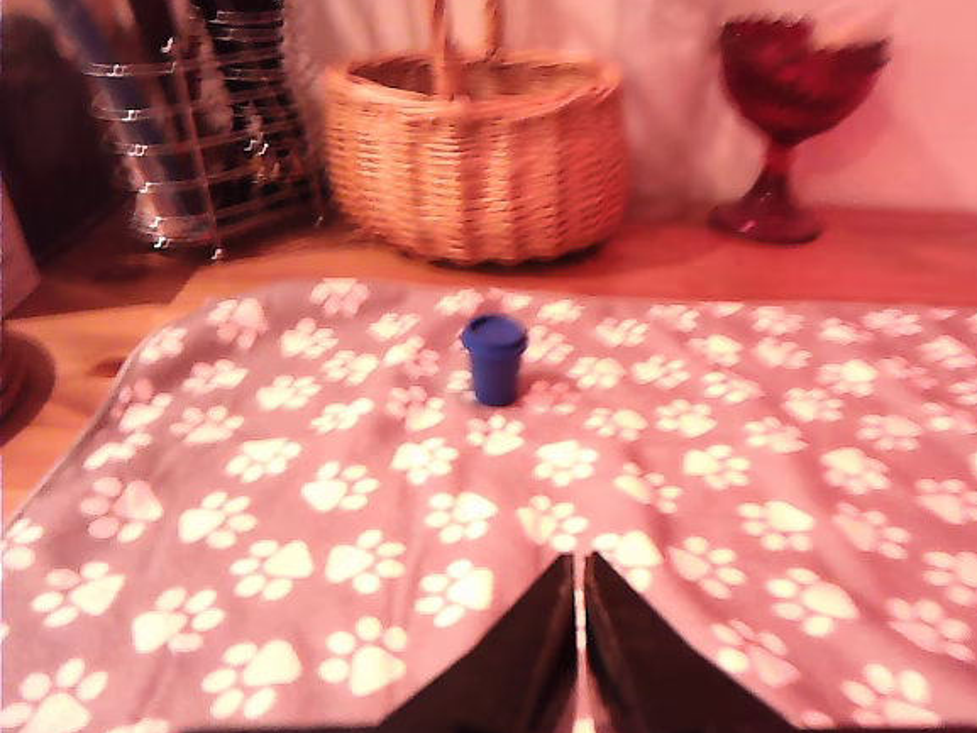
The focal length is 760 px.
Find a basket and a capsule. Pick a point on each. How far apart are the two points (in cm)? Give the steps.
Basket: pixel (476, 151), depth: about 49.4 cm
Capsule: pixel (495, 358), depth: about 39.3 cm
Offset in the image plane: about 14.1 cm
Depth offset = 49.4 - 39.3 = 10.1 cm
Distance = sqrt(offset in the image plane^2 + depth offset^2) = sqrt(14.1^2 + 10.1^2) = 17.3 cm
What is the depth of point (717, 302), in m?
0.523
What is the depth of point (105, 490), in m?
0.350
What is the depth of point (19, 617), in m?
0.294
